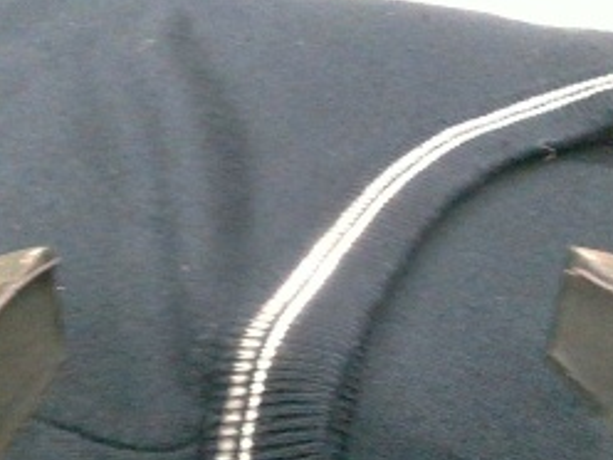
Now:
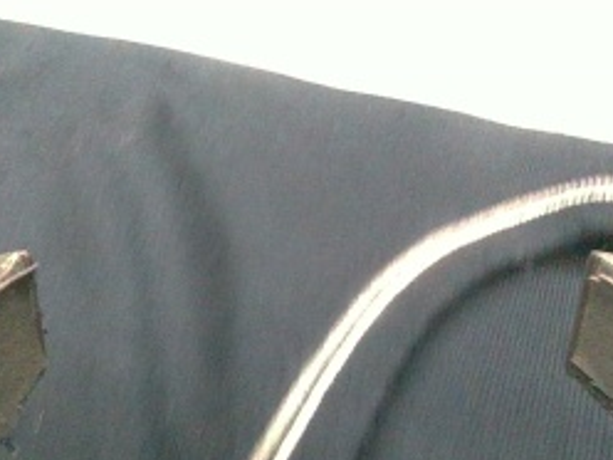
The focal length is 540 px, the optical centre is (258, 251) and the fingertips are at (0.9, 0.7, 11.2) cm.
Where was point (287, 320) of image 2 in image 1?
[300, 206]
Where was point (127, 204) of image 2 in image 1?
[144, 106]
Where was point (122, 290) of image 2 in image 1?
[140, 180]
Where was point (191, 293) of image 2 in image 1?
[207, 182]
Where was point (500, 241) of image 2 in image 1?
[521, 131]
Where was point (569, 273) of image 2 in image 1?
[591, 163]
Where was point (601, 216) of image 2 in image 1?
out of view
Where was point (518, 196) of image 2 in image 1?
[543, 88]
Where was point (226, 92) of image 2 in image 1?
[246, 3]
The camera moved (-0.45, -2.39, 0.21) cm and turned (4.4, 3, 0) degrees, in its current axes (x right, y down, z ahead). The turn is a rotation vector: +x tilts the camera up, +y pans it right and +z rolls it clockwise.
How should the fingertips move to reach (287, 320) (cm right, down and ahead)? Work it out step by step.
In image 1: (300, 206)
Lens distortion: small
With the camera's turn undone = (300, 206) rotated by (-4.4, -3, 0) degrees = (272, 248)
Parallax in y = 248 - 320 = -72 px
Pixels from centre = 248 - 251 = -3 px
Depth = (focal length × move down - pixels from centre × move ahead) / parallax = (540 × (-2.39) - (-3) × 0.21) / (-72) = (-1290.6 - (-0.63)) / (-72) = -1289.97 / (-72) = 17.9 cm
Right of the camera = (x - centre x) × depth / focal length = (287 - 258) × 17.9 / 540 = 1.0 cm
Down from the camera = (y - centre y) × depth / focal length = (320 - 251) × 17.9 / 540 = 2.3 cm
Offset = (right, down, depth) - fingertips = (1.0, 2.3, 17.9) - (0.9, 0.7, 11.2) = (0.1, 1.6, 6.7) cm
Between the fingers? no
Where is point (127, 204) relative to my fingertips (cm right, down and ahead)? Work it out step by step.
In image 1: (144, 106)
Lens distortion: small
With the camera's turn undone = (144, 106) rotated by (-4.4, -3, 0) degrees = (116, 148)
Parallax in y = 148 - 204 = -56 px
Pixels from centre = 148 - 251 = -103 px
Depth = (focal length × move down - pixels from centre × move ahead) / parallax = (540 × (-2.39) - (-103) × 0.21) / (-56) = (-1290.6 - (-21.63)) / (-56) = -1268.97 / (-56) = 22.7 cm
Right of the camera = (x - centre x) × depth / focal length = (127 - 258) × 22.7 / 540 = -5.5 cm
Down from the camera = (y - centre y) × depth / focal length = (204 - 251) × 22.7 / 540 = -2.0 cm
Offset = (right, down, depth) - fingertips = (-5.5, -2.0, 22.7) - (0.9, 0.7, 11.2) = (-6.4, -2.7, 11.5) cm
Between the fingers? no
